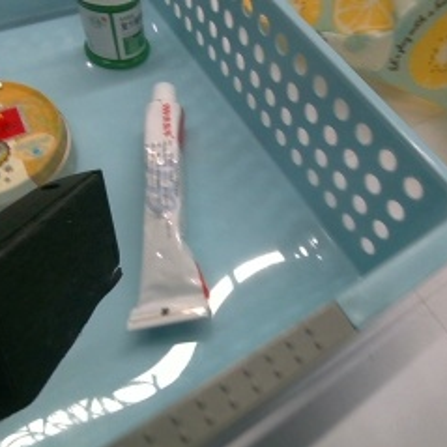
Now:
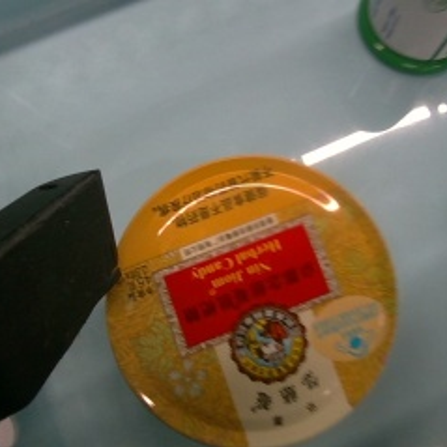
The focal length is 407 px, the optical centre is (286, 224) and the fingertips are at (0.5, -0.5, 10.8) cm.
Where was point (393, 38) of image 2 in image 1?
[95, 49]
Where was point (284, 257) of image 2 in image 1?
[3, 120]
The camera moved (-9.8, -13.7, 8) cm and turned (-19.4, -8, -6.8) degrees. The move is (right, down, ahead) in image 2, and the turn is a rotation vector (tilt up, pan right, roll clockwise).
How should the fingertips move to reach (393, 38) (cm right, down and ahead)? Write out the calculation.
Same point in image 1: (95, 49)
Lens distortion: small
Without the rotation = (95, 49) rotated by (19.4, 8, 6.8) degrees = (158, -158)
Shift in x = 158 - 393 = -235 px
Pixels from centre = 158 - 286 = -128 px
Depth = (focal length · move right - pixels from centre · move ahead) / shift = (407 · (-9.8) - (-128) · 8) / (-235) = (-3988.6 - (-1024)) / (-235) = -2964.6 / (-235) = 12.6 cm
Right of the camera = (x - centre x) · depth / focal length = (393 - 286) · 12.6 / 407 = 3.3 cm
Down from the camera = (y - centre y) · depth / focal length = (38 - 224) · 12.6 / 407 = -5.8 cm
From the fingertips = (right, down, depth) - fingertips = (3.3, -5.8, 12.6) - (0.5, -0.5, 10.8) = (2.8, -5.3, 1.8) cm
Would closing now pinch that exact spot? no
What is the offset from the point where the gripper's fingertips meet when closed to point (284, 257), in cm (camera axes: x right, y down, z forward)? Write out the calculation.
Same point in image 1: (3, 120)
Lens distortion: small
Without the rotation = (3, 120) rotated by (19.4, 8, 6.8) degrees = (65, -65)
Shift in y = -65 - 257 = -322 px
Pixels from centre = -65 - 224 = -289 px
Depth = (focal length · move down - pixels from centre · move ahead) / shift = (407 · (-13.7) - (-289) · 8) / (-322) = (-5575.9 - (-2312)) / (-322) = -3263.9 / (-322) = 10.1 cm
Right of the camera = (x - centre x) · depth / focal length = (284 - 286) · 10.1 / 407 = 0.0 cm
Down from the camera = (y - centre y) · depth / focal length = (257 - 224) · 10.1 / 407 = 0.8 cm
From the fingertips = (right, down, depth) - fingertips = (0.0, 0.8, 10.1) - (0.5, -0.5, 10.8) = (-0.5, 1.3, -0.7) cm
Would closing now pinch that exact spot? maybe
